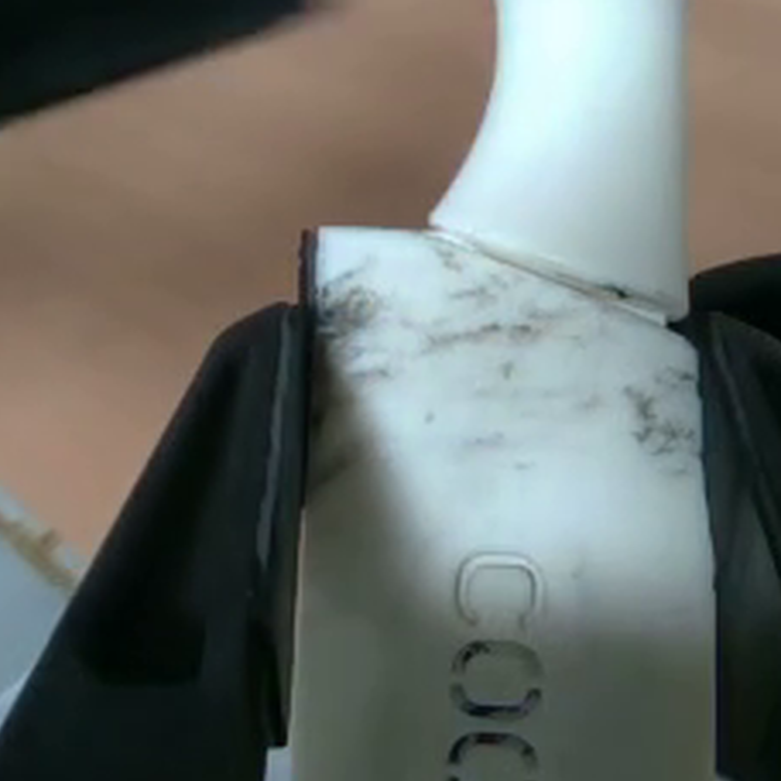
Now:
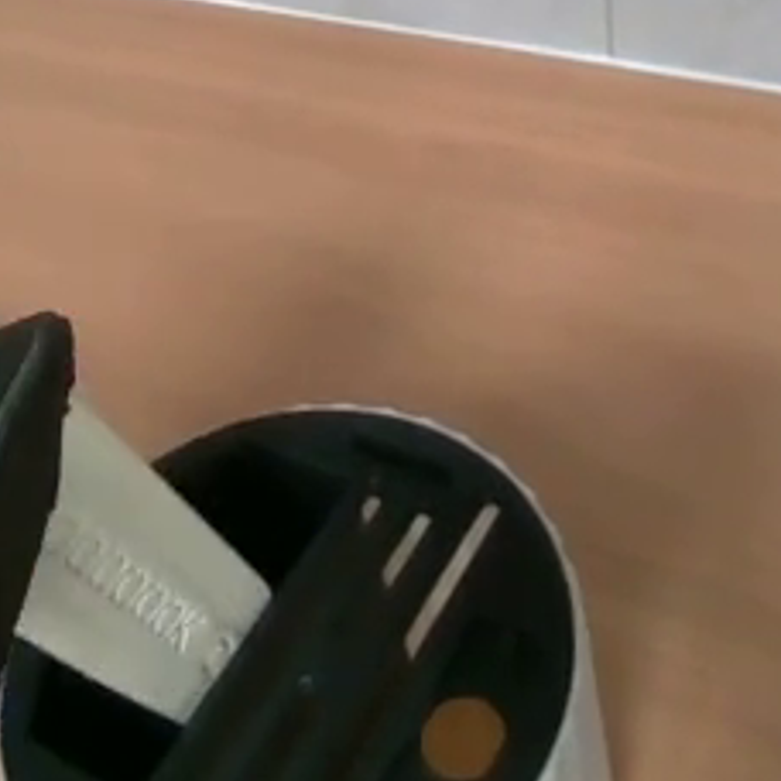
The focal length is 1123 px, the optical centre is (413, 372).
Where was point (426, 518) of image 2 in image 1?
out of view
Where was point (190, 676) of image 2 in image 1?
hidden
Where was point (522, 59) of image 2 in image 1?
out of view
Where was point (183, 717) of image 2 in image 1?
hidden
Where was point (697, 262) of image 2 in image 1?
out of view
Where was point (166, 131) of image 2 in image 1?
out of view
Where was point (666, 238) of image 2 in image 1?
out of view
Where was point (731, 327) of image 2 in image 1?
out of view
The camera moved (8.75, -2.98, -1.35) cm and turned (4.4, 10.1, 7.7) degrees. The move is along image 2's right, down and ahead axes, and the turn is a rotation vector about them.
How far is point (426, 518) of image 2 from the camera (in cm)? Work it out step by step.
Match in image 1: out of view, so can't triangulate
Depth by eye ≈ 29.5 cm
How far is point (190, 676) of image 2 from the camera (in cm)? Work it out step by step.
Match in image 1: hidden, so can't triangulate
Depth by eye ≈ 27.3 cm
